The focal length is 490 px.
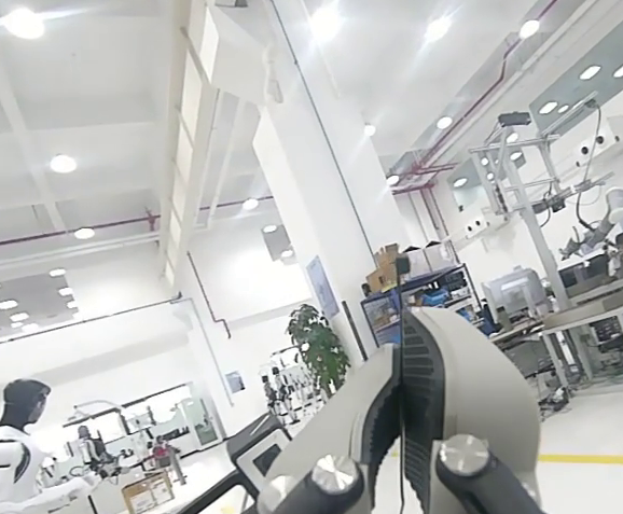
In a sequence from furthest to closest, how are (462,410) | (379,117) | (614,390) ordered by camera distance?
(379,117) → (614,390) → (462,410)

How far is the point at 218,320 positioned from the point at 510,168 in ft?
13.721

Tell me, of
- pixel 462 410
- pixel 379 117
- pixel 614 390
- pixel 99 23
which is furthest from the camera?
pixel 379 117

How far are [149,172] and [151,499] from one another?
440.0cm

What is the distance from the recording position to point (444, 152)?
6.566m

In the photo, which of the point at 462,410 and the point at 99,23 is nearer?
the point at 462,410

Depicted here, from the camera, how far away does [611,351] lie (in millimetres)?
3650

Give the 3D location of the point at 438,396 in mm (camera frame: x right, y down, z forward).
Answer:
(27, 29, 95)

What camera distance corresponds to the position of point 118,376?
649.4cm

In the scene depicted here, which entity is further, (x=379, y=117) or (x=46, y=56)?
(x=379, y=117)

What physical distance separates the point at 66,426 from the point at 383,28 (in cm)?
550.3

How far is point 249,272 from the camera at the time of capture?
6.768 metres

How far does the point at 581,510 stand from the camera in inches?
71.24

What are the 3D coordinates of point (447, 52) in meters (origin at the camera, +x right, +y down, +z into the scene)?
(1.523, -2.157, 5.445)

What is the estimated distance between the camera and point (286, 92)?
166.77 inches

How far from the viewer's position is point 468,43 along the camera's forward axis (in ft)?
17.754

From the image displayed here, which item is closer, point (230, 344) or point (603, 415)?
point (603, 415)

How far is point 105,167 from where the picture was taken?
6.038 m

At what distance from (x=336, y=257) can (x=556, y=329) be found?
190.3 cm

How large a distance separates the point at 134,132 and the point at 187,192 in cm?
75.1

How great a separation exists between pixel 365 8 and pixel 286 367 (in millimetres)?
4011

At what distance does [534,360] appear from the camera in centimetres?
398.0

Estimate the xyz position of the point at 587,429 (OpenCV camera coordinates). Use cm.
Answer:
(180.4, 111.8, 272.9)
